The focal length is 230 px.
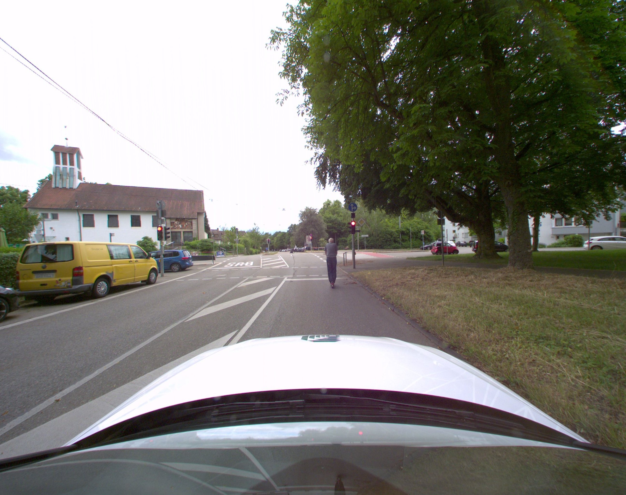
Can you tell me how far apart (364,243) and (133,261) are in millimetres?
40807

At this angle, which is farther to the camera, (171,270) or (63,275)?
(171,270)

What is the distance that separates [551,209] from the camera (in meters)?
15.2

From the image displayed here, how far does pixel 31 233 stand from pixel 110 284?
11.6 metres

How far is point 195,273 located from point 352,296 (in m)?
12.5

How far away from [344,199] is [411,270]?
12110mm

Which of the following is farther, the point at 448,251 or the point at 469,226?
the point at 448,251

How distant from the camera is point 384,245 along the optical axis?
4543 cm

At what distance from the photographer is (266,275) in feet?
42.3

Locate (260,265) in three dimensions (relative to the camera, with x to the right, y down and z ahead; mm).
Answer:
(-4774, 1597, 19741)

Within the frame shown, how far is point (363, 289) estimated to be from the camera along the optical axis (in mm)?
8368

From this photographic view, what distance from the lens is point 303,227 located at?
5575 centimetres

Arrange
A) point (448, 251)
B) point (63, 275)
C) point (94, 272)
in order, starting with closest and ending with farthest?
point (63, 275), point (94, 272), point (448, 251)

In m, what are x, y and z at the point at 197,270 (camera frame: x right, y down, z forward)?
(-9.08, 1.79, 17.68)

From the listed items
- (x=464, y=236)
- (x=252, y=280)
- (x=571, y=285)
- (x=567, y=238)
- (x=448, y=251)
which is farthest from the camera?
(x=464, y=236)

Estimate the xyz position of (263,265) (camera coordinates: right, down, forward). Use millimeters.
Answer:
(-4359, 1580, 19075)

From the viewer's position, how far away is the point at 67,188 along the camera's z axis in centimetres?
4218

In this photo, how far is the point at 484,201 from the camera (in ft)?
49.7

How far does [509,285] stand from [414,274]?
3.24 meters

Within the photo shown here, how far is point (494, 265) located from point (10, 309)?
17.6 metres

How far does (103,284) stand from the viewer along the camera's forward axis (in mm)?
8196

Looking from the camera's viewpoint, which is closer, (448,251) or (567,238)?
(448,251)

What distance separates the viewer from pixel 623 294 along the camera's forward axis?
170 inches
